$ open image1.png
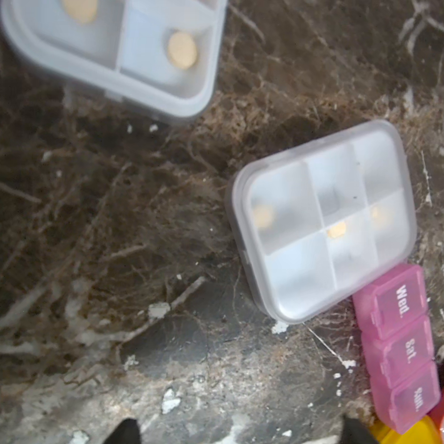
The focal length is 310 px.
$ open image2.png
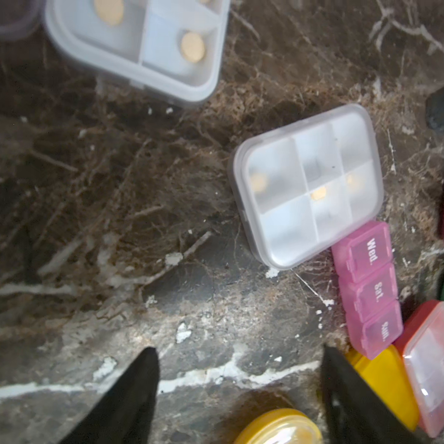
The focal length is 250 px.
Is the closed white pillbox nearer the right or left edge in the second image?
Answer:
Right.
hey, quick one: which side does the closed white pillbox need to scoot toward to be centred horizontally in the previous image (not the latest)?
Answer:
Left.
